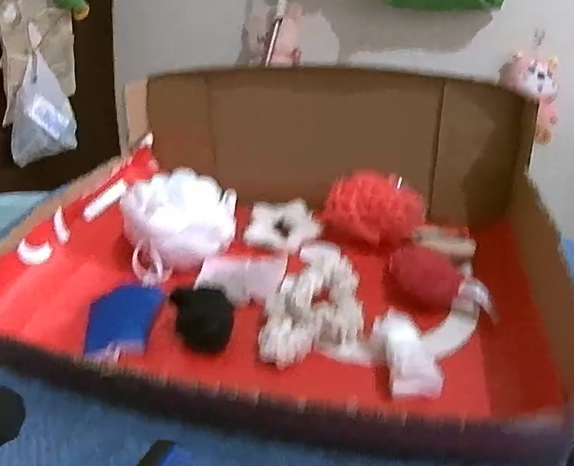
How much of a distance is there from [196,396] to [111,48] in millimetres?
1646

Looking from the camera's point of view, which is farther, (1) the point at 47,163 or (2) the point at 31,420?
(1) the point at 47,163

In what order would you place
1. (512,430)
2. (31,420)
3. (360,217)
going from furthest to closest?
(360,217) → (31,420) → (512,430)

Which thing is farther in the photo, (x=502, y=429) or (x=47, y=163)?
(x=47, y=163)

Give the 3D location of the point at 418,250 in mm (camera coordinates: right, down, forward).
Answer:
(89, 11, 302)

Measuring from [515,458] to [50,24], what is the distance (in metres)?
1.519

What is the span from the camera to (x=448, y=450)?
0.567 feet

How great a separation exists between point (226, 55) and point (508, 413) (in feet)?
4.625

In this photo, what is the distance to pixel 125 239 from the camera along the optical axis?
1.205ft

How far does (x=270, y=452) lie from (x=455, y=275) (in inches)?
6.24

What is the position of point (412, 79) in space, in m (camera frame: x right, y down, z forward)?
(0.098, -0.130, 0.354)

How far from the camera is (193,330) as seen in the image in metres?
0.247

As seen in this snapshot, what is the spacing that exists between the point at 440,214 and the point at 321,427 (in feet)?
0.859

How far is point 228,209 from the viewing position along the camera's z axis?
34.6 cm

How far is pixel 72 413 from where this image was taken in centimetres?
22.1

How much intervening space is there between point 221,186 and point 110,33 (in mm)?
1382

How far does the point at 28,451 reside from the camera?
197 millimetres

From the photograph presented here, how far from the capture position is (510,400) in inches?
8.02

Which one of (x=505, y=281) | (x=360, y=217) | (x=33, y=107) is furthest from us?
(x=33, y=107)

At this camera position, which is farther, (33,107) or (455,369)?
(33,107)

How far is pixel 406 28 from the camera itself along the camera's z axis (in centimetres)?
116.0

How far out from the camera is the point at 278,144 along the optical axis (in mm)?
414

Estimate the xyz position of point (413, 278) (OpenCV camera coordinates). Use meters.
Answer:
(0.079, 0.028, 0.277)
